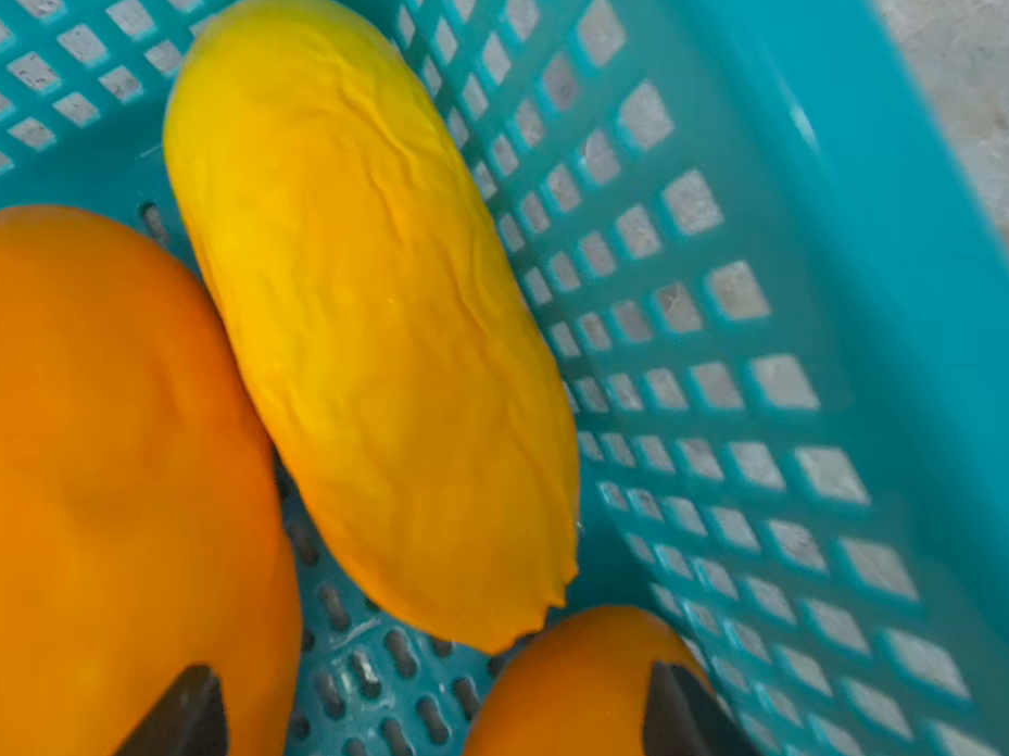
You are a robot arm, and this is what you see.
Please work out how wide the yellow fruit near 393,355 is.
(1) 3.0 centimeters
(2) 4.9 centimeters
(2)
